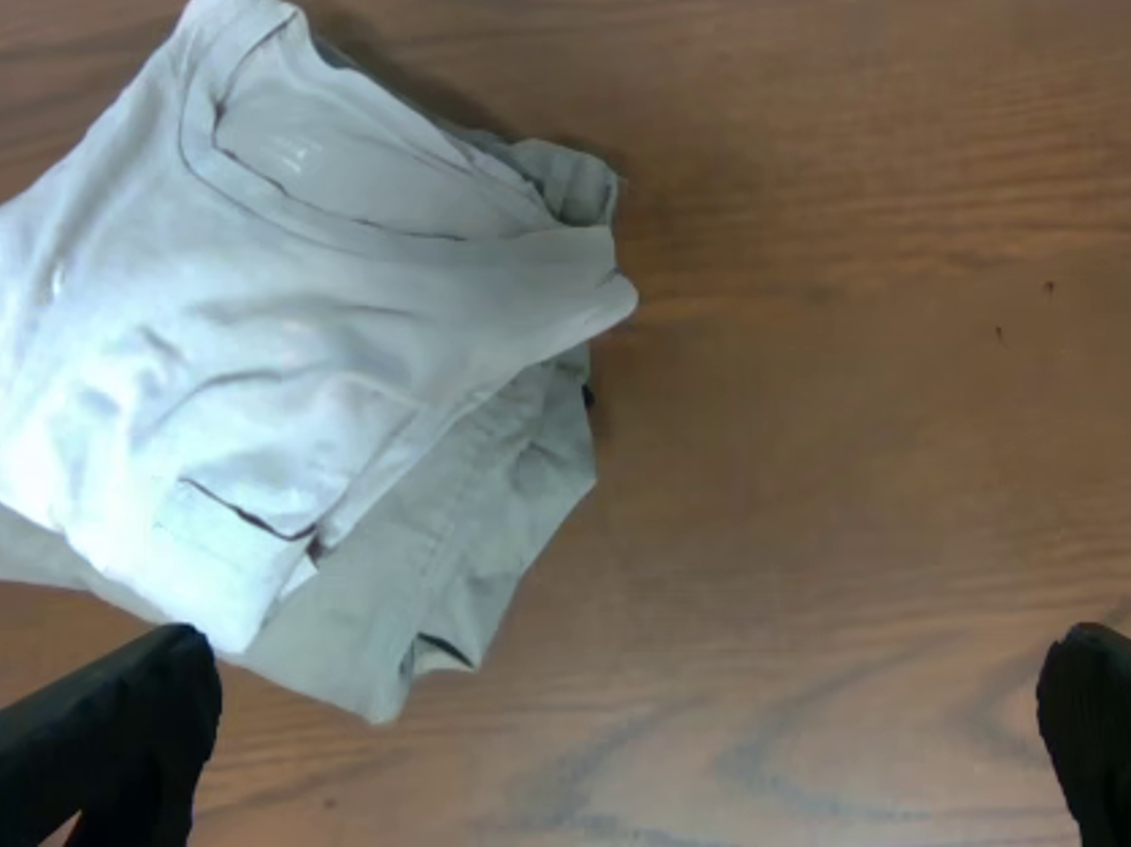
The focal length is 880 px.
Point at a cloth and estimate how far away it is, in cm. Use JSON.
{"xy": [223, 328], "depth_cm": 30.6}
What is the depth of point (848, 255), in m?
0.48
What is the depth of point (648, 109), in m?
0.51
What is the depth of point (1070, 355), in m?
0.46
